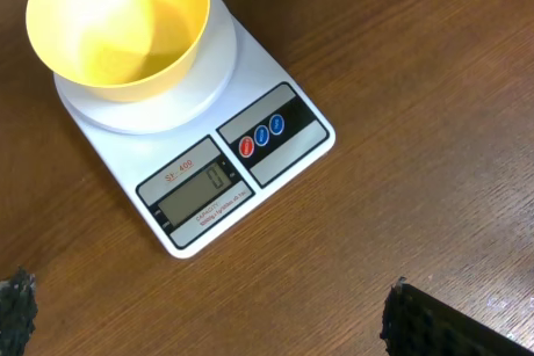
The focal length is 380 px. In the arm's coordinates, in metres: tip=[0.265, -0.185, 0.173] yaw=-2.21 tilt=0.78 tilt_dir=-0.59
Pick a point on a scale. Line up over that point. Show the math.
Scale: at (226, 161)
Spot straight below the gripper: (227, 297)
Error right in the picture ≈ 0.001 m
Error up in the picture ≈ 0.094 m
Picture right, in the arm's axes = (cos(yaw), sin(yaw)) = (cos(-2.21), sin(-2.21)) = (-0.597, -0.803)
Picture up, in the arm's axes = (-sin(yaw), cos(yaw)) = (0.803, -0.597)
Move = error right × picture right + error up × picture up = 0.001 × (-0.597, -0.803) + 0.094 × (0.803, -0.597) = (0.075, -0.057) m
Target = tip + move = (0.265, -0.185) + (0.075, -0.057) = (0.340, -0.242) m
Length of the move = √(0.075² + (-0.057)²) = 0.094 m
Lined up already (within 0.02 m)? 0.094 ≥ 0.02, so no
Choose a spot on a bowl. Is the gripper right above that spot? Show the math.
Bowl: at (120, 22)
Spot straight below the gripper: (227, 297)
Error right in the picture ≈ -0.080 m
Error up in the picture ≈ 0.198 m
Picture right, in the arm's axes = (cos(yaw), sin(yaw)) = (cos(-2.21), sin(-2.21)) = (-0.597, -0.803)
Picture up, in the arm's axes = (-sin(yaw), cos(yaw)) = (0.803, -0.597)
Move = error right × picture right + error up × picture up = -0.080 × (-0.597, -0.803) + 0.198 × (0.803, -0.597) = (0.207, -0.054) m
Target = tip + move = (0.265, -0.185) + (0.207, -0.054) = (0.472, -0.239) m
Length of the move = √(0.207² + (-0.054)²) = 0.214 m
Lined up (within 0.02 m)? 0.214 ≥ 0.02, so no
